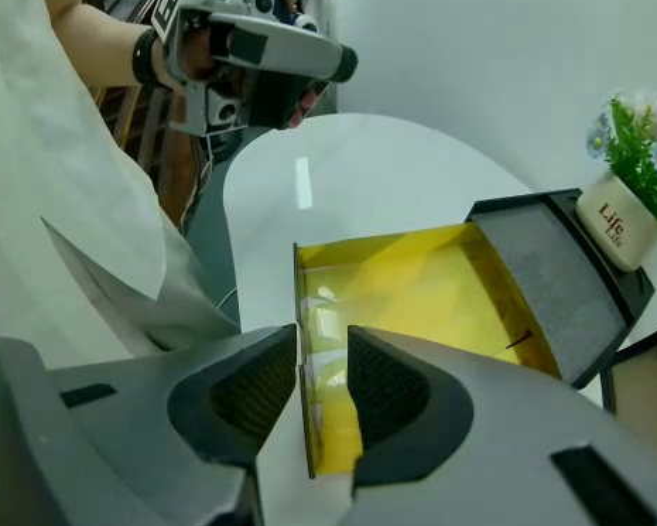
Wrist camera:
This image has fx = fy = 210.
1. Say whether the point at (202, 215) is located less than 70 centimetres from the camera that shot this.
no
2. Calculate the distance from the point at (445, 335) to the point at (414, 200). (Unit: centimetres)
About 20.8 centimetres apart.
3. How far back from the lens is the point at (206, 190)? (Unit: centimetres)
Looks like 137.5 centimetres.
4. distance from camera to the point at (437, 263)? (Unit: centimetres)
Estimated at 25.0 centimetres.
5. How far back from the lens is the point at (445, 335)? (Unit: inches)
Somewhere near 8.2 inches.
